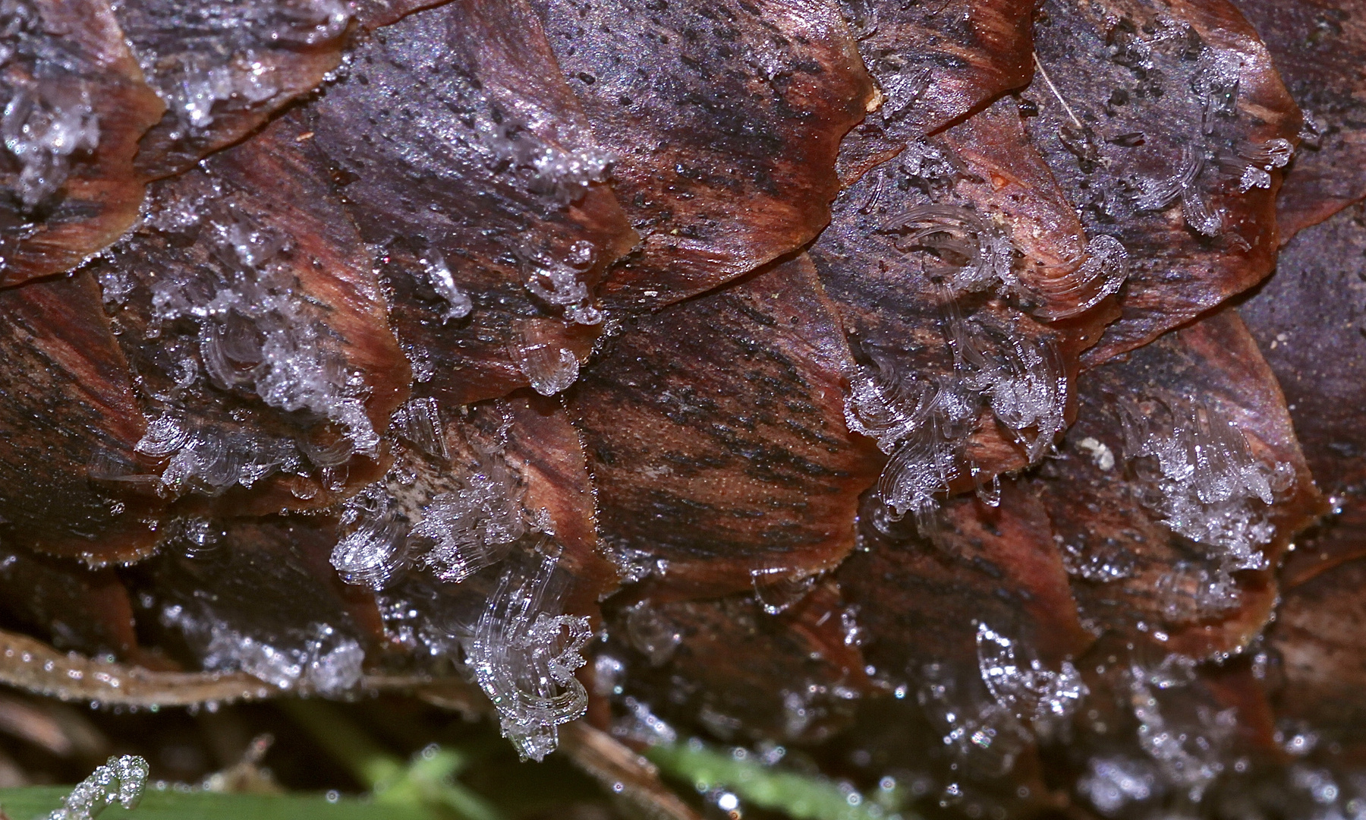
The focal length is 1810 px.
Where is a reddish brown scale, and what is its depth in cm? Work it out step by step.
Pixel: (206, 269)
Edge pixels: (223, 152), (291, 507)
Size in pixels = √((291 - 223)² + (507 - 152)²) = 361 px
Actual size ≈ 1.4 cm
Depth = focal length · actual size / size in pixels = 1810 · 1.4 / 361 = 7.0 cm
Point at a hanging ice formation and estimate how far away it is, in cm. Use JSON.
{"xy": [530, 659], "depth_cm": 8.1}
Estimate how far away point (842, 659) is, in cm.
8.5
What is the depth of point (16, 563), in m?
0.082
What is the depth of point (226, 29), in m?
0.067
